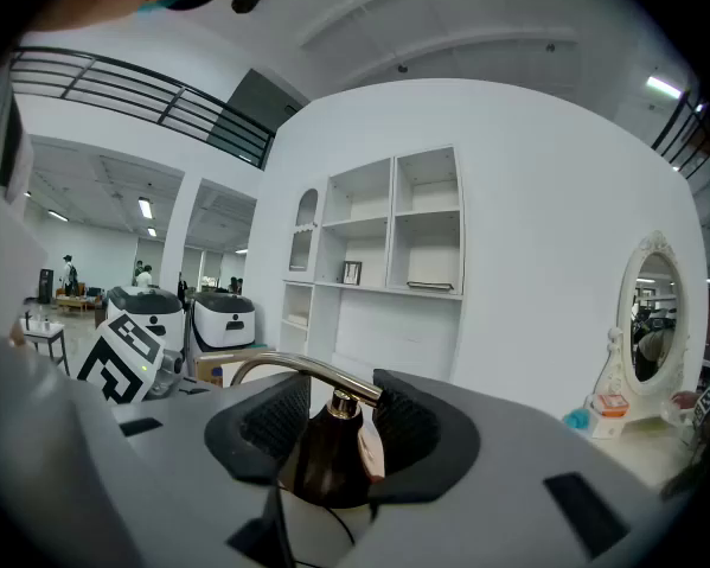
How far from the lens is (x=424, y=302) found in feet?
2.791

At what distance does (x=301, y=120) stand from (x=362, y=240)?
2224 millimetres

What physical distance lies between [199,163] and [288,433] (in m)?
2.734

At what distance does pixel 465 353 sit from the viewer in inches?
27.97

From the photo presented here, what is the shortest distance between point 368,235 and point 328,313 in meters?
0.511

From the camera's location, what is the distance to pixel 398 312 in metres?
0.921

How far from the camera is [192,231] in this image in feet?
11.803

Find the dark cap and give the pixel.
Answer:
[320,463]

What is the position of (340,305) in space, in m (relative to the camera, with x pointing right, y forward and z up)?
(-0.090, 1.132, -0.136)

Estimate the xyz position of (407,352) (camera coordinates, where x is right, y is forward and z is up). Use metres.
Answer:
(0.267, 0.866, -0.350)

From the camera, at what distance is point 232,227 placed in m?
3.525

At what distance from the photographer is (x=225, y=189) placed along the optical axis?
1.842 meters

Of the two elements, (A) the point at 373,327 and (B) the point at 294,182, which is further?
(B) the point at 294,182

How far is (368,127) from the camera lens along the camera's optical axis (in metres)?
1.182

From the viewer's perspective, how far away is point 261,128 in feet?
6.944

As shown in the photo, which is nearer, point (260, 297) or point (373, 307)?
point (373, 307)

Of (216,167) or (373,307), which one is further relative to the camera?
(216,167)

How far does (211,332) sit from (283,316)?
2.338ft
